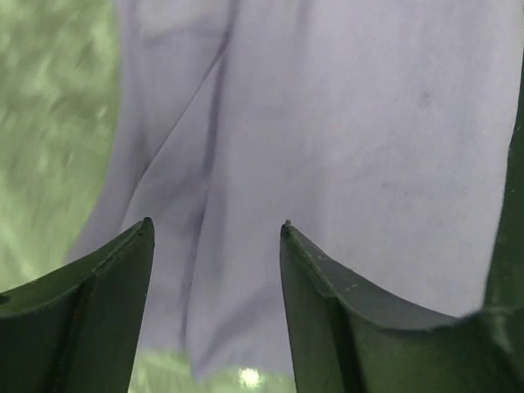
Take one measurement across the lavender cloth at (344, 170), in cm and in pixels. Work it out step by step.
Physical span ≈ 23.4 cm
Endpoints: (114, 145), (503, 188)
Span in pixels = √((503 − 114)² + (188 − 145)²) = 391 px
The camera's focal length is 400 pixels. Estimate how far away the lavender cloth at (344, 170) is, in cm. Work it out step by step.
Distance = focal length × physical span ÷ span in pixels = 400 × 23.4 ÷ 391 = 23.9 cm
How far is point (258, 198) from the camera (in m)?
0.23
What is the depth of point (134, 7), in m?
0.23
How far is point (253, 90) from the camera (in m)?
0.23
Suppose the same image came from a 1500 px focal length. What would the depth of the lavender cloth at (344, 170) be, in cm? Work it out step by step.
Distance = focal length × physical span ÷ span in pixels = 1500 × 23.4 ÷ 391 = 89.8 cm
